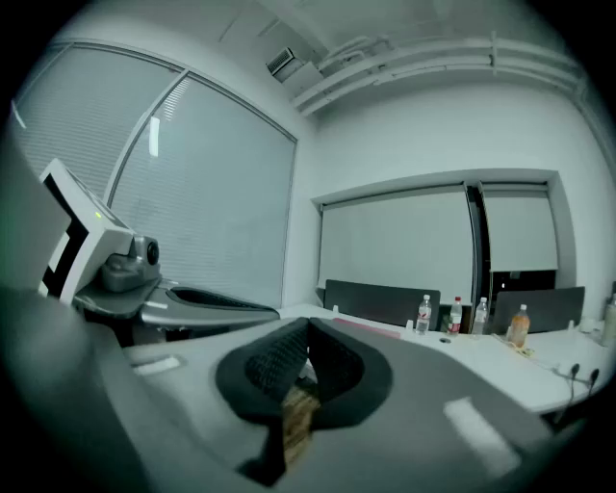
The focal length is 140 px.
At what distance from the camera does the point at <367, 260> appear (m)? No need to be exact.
around 1.15m
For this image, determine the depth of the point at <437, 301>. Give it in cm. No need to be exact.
around 63cm
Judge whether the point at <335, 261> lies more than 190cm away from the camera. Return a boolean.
false
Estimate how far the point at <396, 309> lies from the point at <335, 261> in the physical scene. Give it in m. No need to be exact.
around 0.68m
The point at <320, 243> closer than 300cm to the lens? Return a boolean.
true
